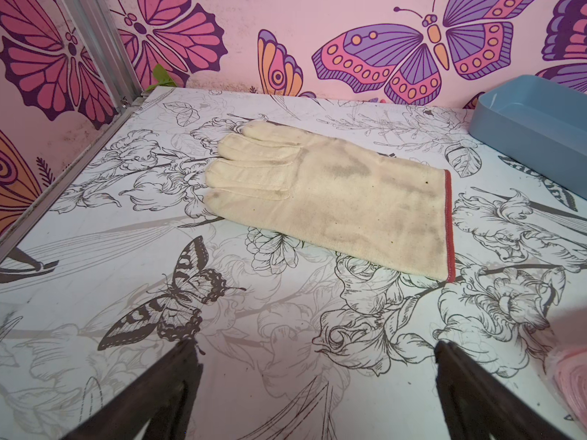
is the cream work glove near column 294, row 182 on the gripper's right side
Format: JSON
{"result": false}
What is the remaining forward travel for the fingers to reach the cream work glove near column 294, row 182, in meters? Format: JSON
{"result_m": 0.16}
